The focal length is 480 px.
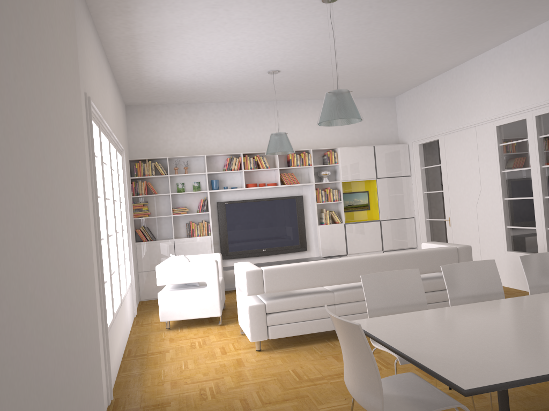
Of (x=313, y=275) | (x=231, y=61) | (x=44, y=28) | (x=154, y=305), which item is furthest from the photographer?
(x=154, y=305)

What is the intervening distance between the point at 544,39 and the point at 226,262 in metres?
6.09

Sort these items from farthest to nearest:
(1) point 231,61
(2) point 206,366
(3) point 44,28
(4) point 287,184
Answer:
(4) point 287,184 → (1) point 231,61 → (2) point 206,366 → (3) point 44,28

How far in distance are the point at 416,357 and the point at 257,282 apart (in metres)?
2.71

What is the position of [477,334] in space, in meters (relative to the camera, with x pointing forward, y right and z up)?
(2.54, 1.09, -0.74)

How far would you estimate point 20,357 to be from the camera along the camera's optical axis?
3.95 feet

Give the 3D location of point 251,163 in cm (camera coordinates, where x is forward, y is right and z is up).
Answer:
(881, -43, 60)

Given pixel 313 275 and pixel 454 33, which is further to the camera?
pixel 454 33

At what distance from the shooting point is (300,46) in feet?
20.1

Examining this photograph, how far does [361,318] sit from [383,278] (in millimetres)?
1675

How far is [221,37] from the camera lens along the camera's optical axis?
18.3ft

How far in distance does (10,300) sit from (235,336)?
15.0ft

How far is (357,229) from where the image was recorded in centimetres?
915

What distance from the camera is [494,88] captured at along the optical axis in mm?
6952

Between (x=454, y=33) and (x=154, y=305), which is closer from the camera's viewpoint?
(x=454, y=33)

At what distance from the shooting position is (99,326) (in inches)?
145

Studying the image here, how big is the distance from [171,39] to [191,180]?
143 inches

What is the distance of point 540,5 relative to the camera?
537 cm

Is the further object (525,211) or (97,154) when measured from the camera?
(525,211)

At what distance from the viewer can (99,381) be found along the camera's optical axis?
2.37 metres

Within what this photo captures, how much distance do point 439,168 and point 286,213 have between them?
3.41 metres

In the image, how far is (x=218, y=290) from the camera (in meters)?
6.05

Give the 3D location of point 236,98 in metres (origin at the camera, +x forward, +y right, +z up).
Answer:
(8.77, -0.70, 1.80)
